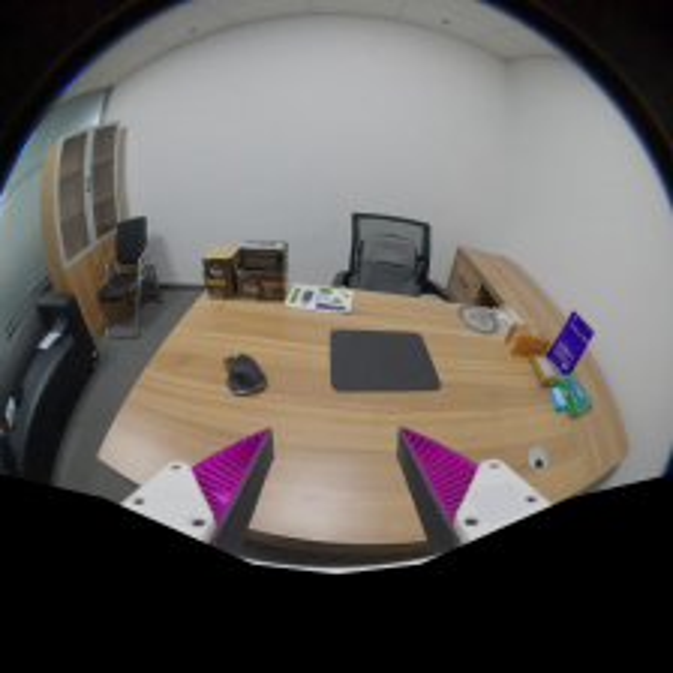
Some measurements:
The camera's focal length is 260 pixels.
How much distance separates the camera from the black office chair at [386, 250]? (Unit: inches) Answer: approximately 46.3 inches
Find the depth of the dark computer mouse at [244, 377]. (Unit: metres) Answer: approximately 0.520 metres
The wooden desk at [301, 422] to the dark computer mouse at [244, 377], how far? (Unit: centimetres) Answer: approximately 15.3 centimetres
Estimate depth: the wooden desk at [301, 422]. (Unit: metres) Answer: approximately 0.479 metres
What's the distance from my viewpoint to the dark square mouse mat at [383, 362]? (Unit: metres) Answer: approximately 0.619 metres
